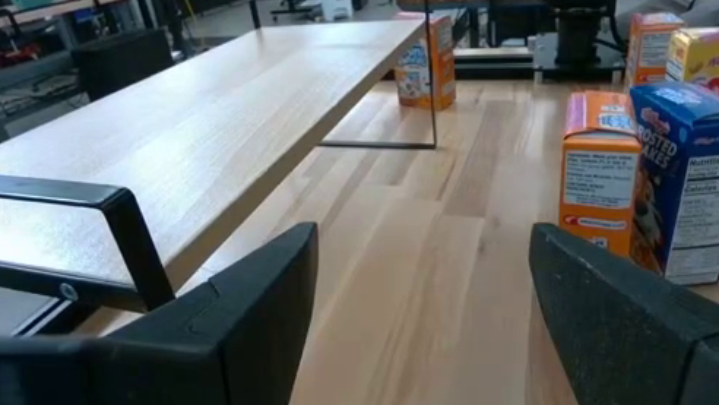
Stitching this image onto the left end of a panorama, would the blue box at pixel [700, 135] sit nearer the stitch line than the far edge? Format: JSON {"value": "yes"}
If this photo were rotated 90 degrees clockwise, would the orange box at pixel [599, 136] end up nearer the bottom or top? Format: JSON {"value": "bottom"}
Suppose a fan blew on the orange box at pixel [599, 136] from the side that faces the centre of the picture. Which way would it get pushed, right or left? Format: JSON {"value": "right"}
